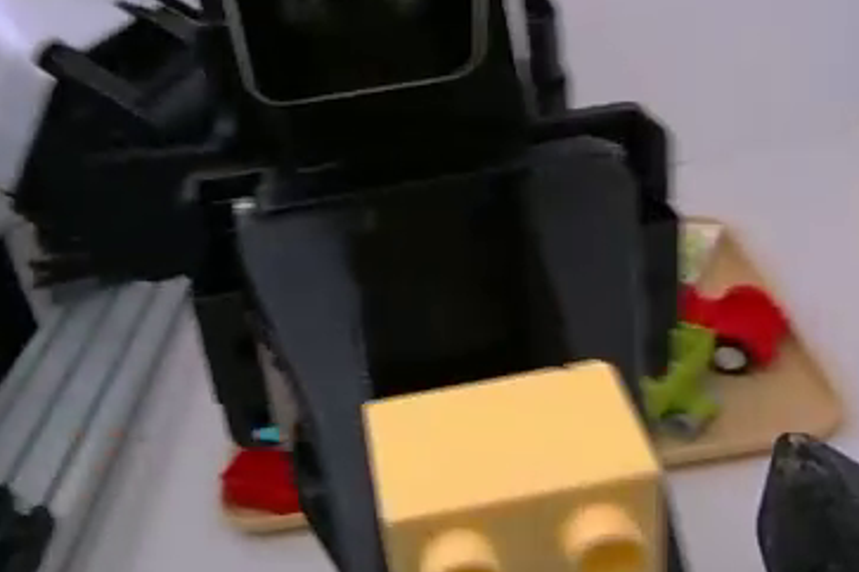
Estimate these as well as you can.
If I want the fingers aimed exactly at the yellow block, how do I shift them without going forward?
1.7 centimetres to the right, then 0.8 centimetres down
